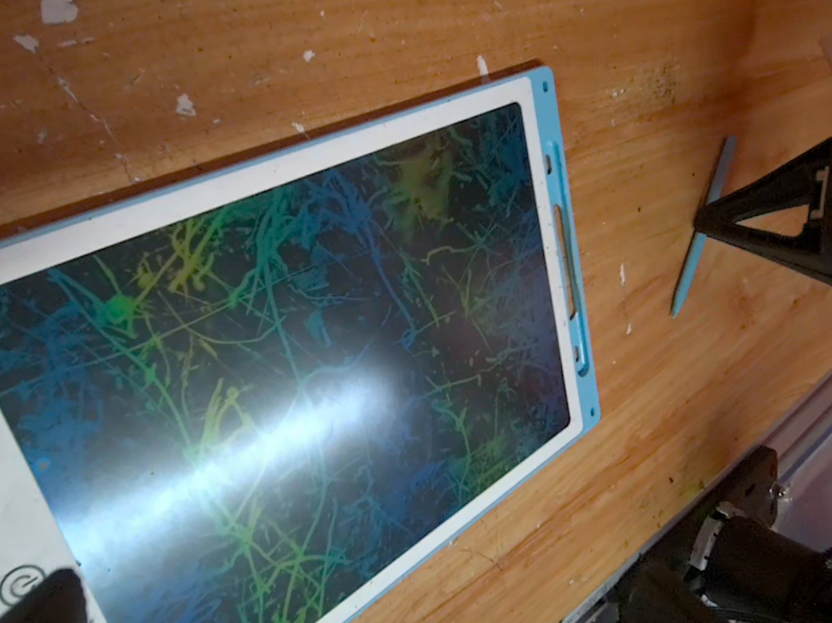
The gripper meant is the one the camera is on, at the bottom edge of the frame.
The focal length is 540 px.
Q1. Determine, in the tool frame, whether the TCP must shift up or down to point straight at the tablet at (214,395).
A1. It's down in the gripper's frame.

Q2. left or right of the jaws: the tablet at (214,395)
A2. Left, I think.

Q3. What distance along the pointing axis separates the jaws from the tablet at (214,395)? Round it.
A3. About 10 centimetres.

